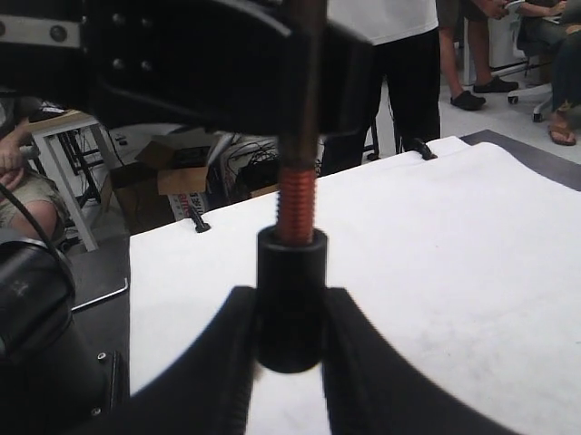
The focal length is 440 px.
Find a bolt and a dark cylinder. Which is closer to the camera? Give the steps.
Bolt: at (57, 31), depth ~ 13.8 cm
Dark cylinder: at (291, 272), depth ~ 10.5 cm
Depths: 10.5 < 13.8
Closer: dark cylinder
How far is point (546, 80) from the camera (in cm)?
295.6
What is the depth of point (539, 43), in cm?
246.1
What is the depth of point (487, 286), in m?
0.473
